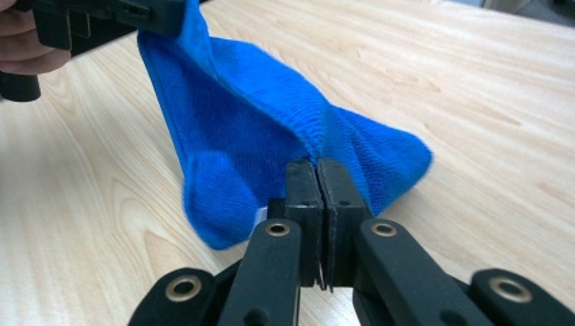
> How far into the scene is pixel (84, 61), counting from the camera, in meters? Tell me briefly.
Somewhere near 0.415 meters.
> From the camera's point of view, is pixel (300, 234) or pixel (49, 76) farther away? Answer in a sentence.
The more distant is pixel (49, 76).
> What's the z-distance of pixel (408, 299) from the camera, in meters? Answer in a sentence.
Its depth is about 0.049 meters.
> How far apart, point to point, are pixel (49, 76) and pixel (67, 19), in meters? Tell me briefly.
About 0.296 meters.
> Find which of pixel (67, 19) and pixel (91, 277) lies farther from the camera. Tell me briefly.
Pixel (91, 277).
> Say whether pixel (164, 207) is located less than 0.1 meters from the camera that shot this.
nope
